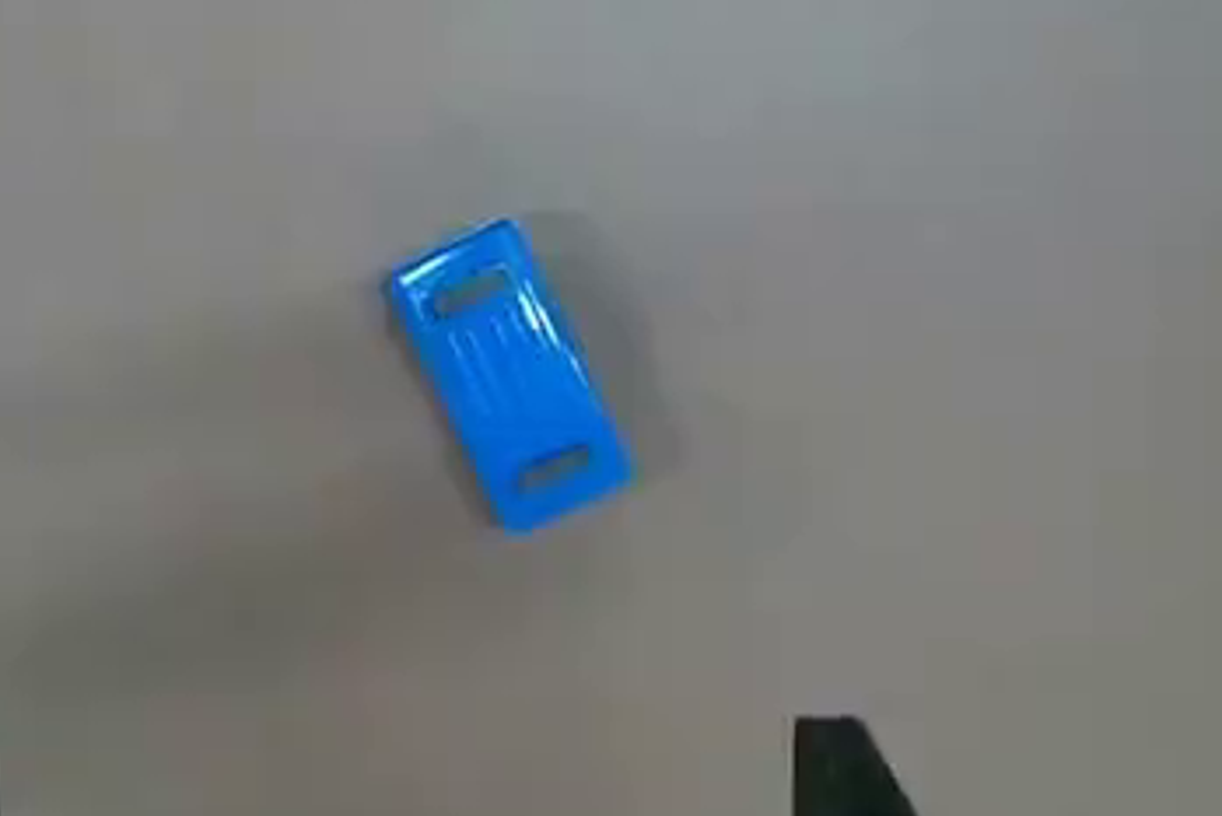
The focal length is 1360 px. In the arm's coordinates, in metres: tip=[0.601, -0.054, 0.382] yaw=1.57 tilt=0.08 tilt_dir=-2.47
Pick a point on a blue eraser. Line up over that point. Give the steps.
Blue eraser: at (509, 379)
Spot straight below the gripper: (505, 352)
Gap right in the image ≈ 0.001 m
Gap up in the image ≈ -0.010 m
Image right, in the arm's axes = (cos(yaw), sin(yaw)) = (cos(1.57), sin(1.57)) = (0.001, 1.000)
Image up, in the arm's axes = (-sin(yaw), cos(yaw)) = (-1.000, 0.001)
Move = gap right * image right + gap up * image up = 0.001 * (0.001, 1.000) + (-0.010) * (-1.000, 0.001) = (0.010, 0.001) m
Target = tip + move = (0.601, -0.054) + (0.010, 0.001) = (0.611, -0.053) m
Distance to move = sqrt(0.010^2 + 0.001^2) = 0.010 m
Lined up before the move (within 0.02 m)? 0.010 < 0.02, so yes
